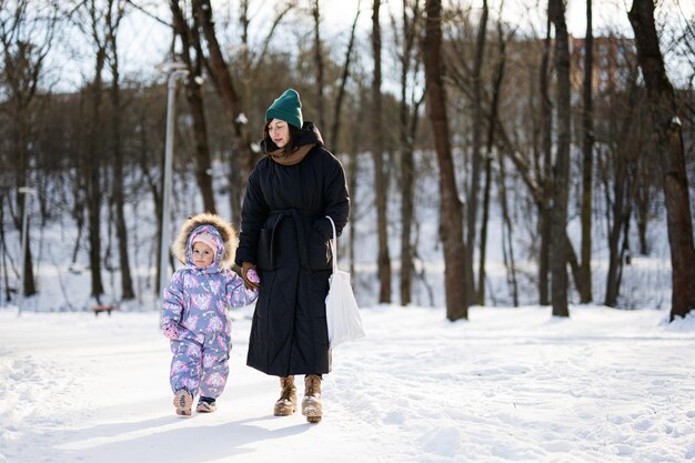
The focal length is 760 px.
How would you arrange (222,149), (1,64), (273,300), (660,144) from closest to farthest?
(273,300), (660,144), (1,64), (222,149)

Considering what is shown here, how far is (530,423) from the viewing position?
17.4 ft

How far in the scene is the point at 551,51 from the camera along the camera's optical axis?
21844 millimetres

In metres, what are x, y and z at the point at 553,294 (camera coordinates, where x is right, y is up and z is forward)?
(4.15, -1.27, 15.28)

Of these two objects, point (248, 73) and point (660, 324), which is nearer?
point (660, 324)

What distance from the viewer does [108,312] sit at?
18062mm

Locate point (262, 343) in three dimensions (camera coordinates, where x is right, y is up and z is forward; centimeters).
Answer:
(-62, -82, 557)

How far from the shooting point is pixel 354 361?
8648mm

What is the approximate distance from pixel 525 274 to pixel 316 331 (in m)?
29.0

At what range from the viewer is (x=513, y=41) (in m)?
23.4

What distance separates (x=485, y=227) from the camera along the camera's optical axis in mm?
22422

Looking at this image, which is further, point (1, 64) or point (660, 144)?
point (1, 64)

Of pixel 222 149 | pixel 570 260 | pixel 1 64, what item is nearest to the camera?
pixel 570 260

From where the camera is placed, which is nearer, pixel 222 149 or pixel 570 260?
pixel 570 260

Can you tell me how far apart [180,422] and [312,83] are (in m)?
29.6

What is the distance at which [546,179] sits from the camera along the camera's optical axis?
19766mm

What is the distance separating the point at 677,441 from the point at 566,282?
11.0 meters

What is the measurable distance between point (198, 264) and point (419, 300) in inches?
1173

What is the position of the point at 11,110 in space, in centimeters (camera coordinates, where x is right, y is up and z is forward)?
(-1221, 440, 2759)

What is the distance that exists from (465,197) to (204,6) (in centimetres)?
2960

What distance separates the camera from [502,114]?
3625cm

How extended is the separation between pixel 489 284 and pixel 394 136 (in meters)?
8.07

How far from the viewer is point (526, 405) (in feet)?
19.6
